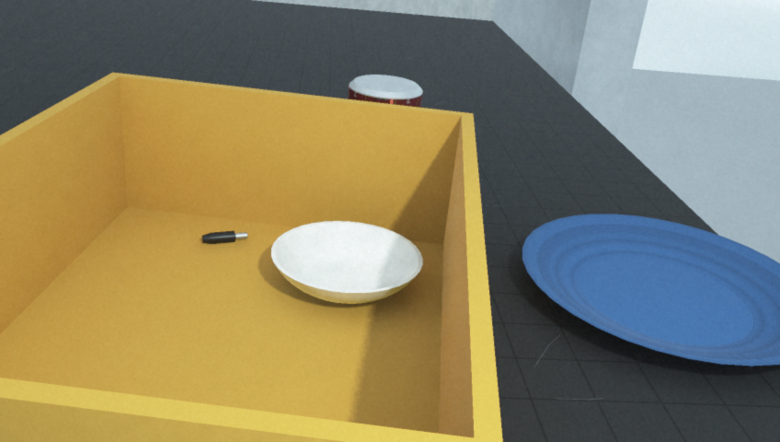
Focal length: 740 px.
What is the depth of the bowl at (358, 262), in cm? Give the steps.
Actual span ≈ 11.1 cm
Edges: (273, 262), (421, 262)
Span in the image = 421 - 273 = 148 px
Distance from the camera = focal length * actual span / span in the image = 740 * 11.1 / 148 = 55.5 cm
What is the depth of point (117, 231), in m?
0.609
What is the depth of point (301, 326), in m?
0.509
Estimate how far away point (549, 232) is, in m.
0.646
